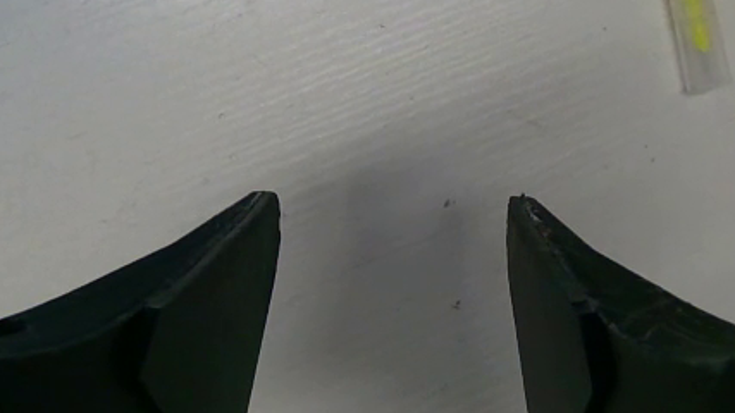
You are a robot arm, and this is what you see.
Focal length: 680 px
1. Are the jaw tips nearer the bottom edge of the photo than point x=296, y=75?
Yes.
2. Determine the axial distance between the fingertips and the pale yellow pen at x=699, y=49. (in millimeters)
Around 70 mm.
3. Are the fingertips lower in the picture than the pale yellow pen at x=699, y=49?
Yes.
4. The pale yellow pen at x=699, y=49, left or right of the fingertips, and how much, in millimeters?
93 mm right.
